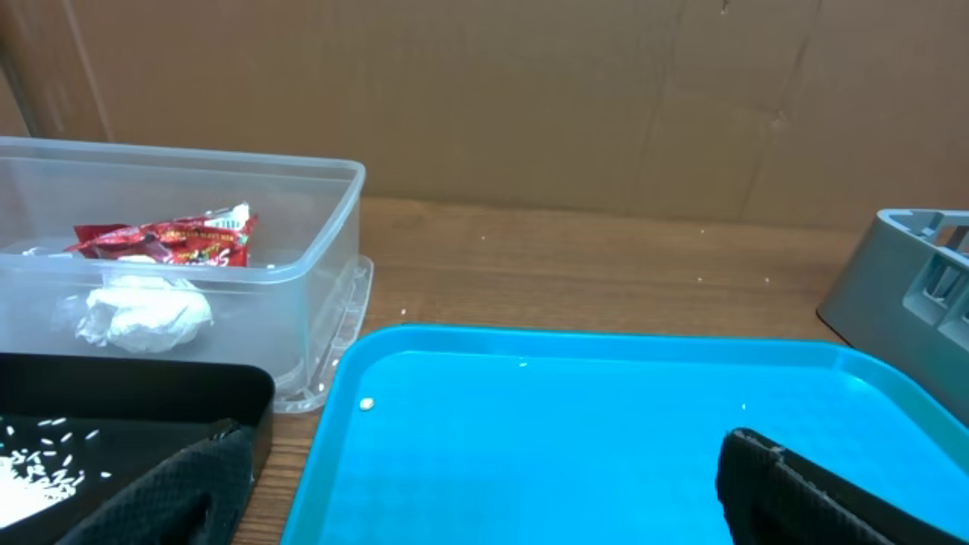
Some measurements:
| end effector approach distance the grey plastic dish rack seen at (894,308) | 26.1 cm |
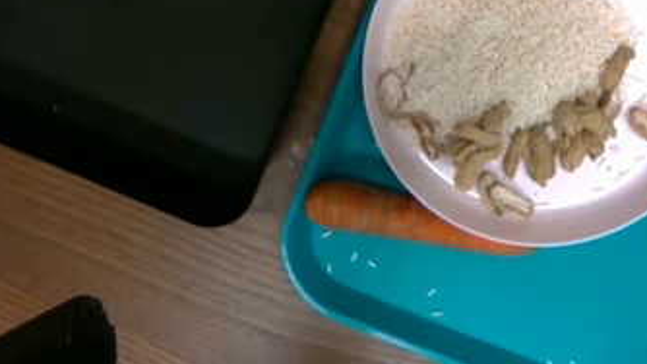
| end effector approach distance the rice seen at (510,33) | 24.1 cm |
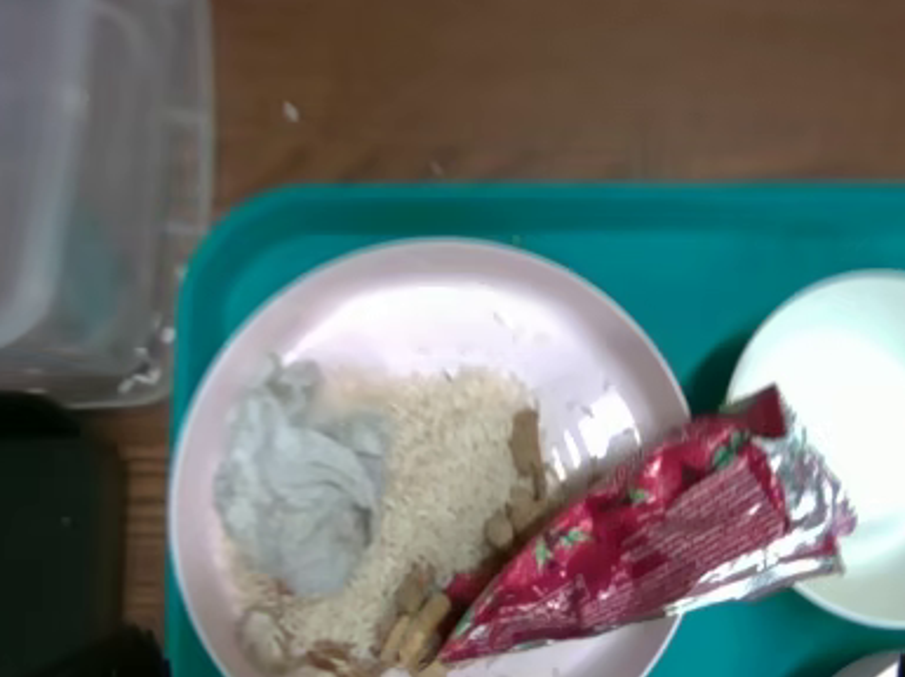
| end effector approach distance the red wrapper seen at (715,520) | 10.0 cm |
